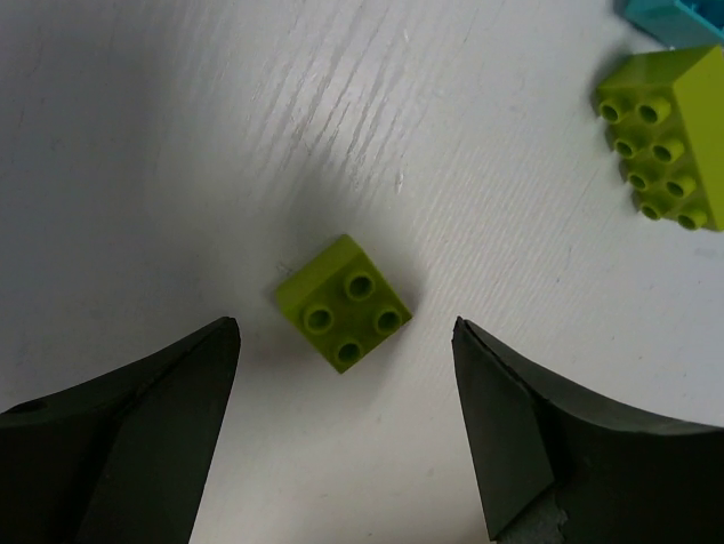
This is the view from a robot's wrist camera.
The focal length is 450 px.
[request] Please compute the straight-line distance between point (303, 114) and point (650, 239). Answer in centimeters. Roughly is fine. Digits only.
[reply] 16
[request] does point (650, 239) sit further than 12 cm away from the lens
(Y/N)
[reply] Y
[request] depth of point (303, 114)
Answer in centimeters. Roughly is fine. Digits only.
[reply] 14
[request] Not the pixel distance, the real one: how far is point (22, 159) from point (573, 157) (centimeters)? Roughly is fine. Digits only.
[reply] 18
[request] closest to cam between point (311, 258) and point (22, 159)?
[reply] point (22, 159)
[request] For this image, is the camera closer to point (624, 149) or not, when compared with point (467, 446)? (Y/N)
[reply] Y
